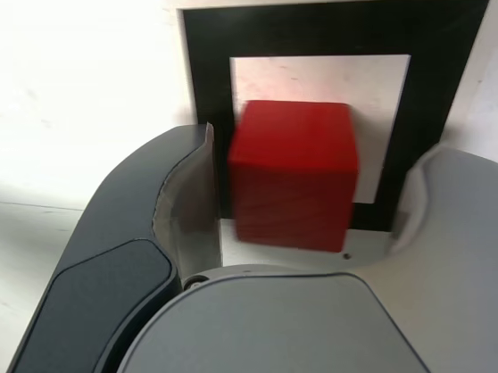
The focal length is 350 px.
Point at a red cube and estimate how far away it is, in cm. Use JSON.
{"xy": [293, 172], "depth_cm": 10.9}
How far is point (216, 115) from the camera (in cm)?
14.9
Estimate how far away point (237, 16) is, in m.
0.122
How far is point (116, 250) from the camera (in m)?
0.074
